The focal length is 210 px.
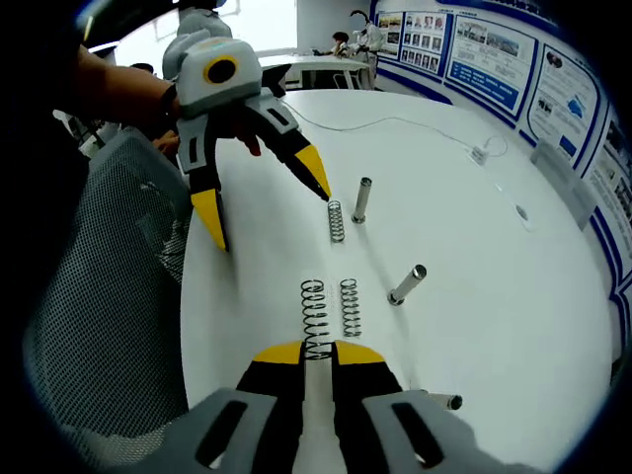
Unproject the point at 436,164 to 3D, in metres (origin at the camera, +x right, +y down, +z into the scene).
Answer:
(0.226, -0.152, 0.335)

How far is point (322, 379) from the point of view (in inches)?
5.80

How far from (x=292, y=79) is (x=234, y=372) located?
15.200 feet

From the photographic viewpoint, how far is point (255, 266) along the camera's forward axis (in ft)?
0.68

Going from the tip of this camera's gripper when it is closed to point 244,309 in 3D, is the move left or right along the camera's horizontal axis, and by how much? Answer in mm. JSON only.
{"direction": "left", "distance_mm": 75}

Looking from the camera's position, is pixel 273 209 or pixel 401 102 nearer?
pixel 273 209

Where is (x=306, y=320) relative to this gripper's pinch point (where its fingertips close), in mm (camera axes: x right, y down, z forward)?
(-16, 7, 52)

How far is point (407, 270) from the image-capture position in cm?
20.8

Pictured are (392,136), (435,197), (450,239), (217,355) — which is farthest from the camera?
(392,136)

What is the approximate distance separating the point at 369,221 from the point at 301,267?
3.94 inches

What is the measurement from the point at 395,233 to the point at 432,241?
5.0 centimetres

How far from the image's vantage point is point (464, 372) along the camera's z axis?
0.458 ft

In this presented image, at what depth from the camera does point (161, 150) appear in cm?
57.0

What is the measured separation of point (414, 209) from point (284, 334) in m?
0.22

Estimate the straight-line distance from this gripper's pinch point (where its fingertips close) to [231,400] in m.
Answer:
0.09

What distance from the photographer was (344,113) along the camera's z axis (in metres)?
0.46

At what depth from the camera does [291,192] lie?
272mm

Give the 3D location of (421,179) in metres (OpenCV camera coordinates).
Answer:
(0.167, -0.106, 0.302)

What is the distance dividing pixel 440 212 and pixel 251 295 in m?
0.27

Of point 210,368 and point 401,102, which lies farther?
point 401,102

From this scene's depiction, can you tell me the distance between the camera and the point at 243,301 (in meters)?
0.18

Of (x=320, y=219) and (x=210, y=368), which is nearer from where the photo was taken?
(x=210, y=368)

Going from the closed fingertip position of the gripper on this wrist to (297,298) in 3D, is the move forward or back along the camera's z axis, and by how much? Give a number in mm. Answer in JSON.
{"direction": "forward", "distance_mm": 64}

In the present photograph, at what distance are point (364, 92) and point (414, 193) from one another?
602 millimetres

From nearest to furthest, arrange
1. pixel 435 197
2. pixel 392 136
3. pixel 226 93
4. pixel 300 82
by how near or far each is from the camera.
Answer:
pixel 226 93
pixel 435 197
pixel 392 136
pixel 300 82

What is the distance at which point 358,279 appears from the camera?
0.20 metres

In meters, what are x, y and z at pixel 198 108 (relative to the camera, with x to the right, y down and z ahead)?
(-0.104, -0.117, 0.129)
